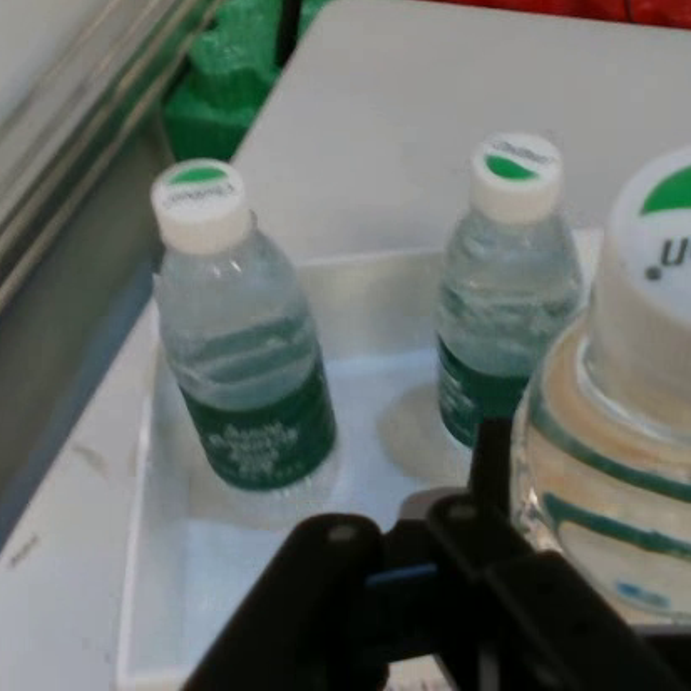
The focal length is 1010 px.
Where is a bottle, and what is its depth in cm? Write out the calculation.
Pixel: (235, 318)
Edge pixels: (170, 361), (309, 314)
Span in pixels = sqrt((309 - 170)^2 + (361 - 314)^2) = 147 px
Actual span ≈ 5.5 cm
Depth = focal length * actual span / span in pixels = 1010 * 5.5 / 147 = 37.8 cm
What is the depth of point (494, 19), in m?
0.745
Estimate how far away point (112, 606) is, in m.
0.449
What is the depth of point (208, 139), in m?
0.831
